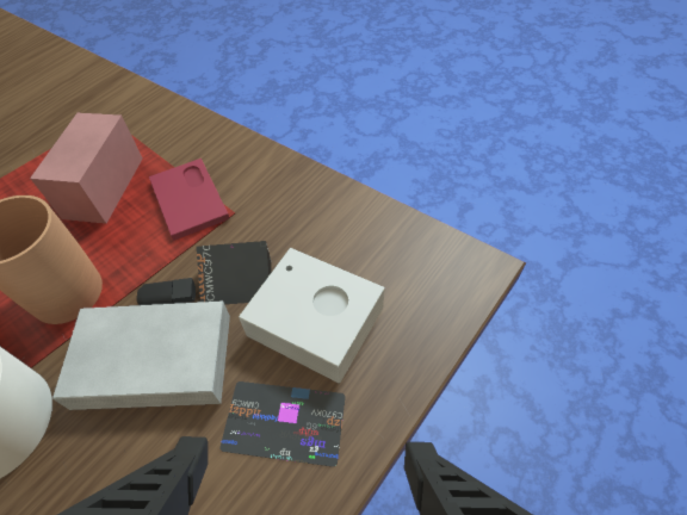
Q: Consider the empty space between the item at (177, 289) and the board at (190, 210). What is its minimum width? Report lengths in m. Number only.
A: 0.055
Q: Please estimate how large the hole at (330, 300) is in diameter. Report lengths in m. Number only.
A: 0.028
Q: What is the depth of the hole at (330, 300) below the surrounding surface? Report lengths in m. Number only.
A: 0.005
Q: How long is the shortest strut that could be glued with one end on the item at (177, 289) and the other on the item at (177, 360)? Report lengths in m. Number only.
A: 0.009
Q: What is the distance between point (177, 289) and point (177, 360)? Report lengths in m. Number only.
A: 0.076
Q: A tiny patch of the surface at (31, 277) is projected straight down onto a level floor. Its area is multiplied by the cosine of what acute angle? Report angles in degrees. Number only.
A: 90
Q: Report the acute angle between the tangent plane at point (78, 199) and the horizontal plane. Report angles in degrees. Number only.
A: 90
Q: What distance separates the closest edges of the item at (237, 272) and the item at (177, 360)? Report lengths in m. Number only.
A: 0.012
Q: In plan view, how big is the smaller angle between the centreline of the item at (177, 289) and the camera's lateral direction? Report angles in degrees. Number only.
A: 8
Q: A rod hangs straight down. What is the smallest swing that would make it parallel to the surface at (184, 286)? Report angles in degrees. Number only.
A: 89
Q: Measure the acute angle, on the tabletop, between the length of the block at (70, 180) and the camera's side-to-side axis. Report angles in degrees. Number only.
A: 81
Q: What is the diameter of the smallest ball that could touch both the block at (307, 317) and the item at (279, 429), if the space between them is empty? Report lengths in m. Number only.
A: 0.008
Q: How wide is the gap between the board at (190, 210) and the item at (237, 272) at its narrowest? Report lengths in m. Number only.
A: 0.043
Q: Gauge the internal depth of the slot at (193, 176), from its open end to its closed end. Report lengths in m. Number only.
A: 0.004
